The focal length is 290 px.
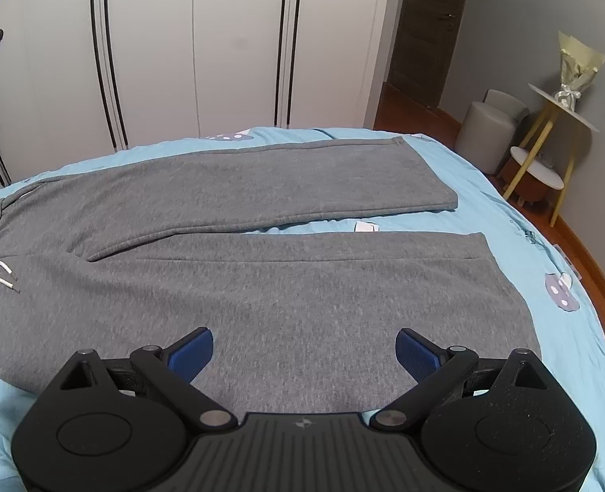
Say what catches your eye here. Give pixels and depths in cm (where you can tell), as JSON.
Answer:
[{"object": "blue bed cover", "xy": [559, 330]}, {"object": "pants", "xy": [299, 294], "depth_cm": 35.5}, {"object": "small round side table", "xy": [555, 106]}, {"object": "grey stool", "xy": [485, 136], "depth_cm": 143.9}]

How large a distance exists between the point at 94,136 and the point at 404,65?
100.07 inches

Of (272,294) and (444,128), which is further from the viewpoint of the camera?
(444,128)

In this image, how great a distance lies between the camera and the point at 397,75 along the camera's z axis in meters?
2.454

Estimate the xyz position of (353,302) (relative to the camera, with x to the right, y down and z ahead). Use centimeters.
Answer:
(6.1, 6.7, 35.4)

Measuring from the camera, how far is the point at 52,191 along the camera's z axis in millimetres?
456

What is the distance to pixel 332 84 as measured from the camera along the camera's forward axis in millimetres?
1245

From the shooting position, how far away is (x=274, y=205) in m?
0.456

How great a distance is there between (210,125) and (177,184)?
946mm

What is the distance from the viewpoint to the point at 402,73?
2.379m

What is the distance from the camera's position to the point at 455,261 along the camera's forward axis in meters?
0.399

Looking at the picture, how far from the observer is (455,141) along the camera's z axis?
1.719m

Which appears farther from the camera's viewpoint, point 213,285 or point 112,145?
point 112,145

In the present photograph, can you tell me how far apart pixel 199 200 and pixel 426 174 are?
416mm

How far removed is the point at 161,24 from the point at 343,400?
4.470 feet

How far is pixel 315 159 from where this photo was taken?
56.2 cm

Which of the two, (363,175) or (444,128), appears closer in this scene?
(363,175)

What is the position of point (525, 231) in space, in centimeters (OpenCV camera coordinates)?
(44.1, -3.6, 47.6)
